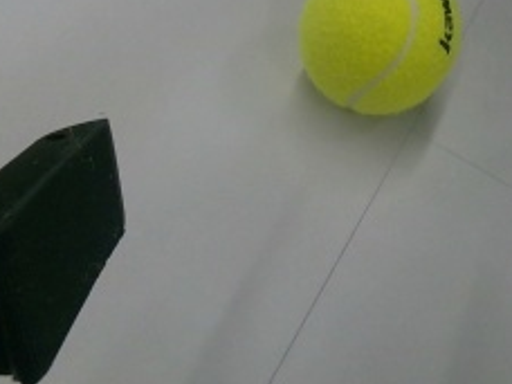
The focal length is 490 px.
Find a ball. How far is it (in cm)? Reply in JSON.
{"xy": [380, 28], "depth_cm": 17.7}
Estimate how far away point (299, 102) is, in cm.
22.7
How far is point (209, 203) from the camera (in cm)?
19.7
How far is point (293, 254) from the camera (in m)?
0.19
